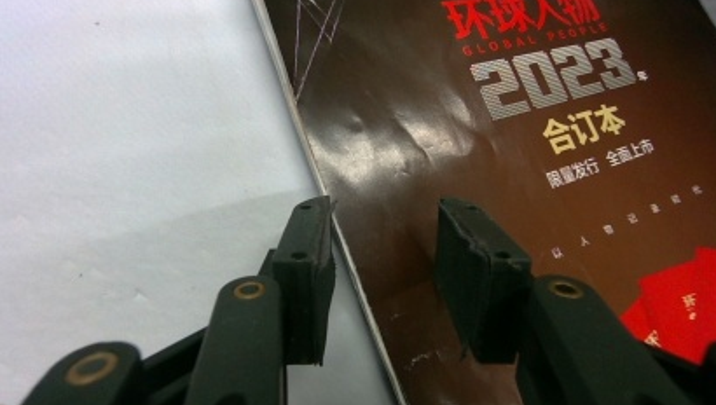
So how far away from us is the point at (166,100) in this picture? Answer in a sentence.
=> The scene depth at the point at (166,100) is 111 mm.
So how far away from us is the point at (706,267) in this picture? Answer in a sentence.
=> The scene depth at the point at (706,267) is 141 mm.
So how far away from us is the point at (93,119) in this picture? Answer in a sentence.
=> The scene depth at the point at (93,119) is 104 mm.
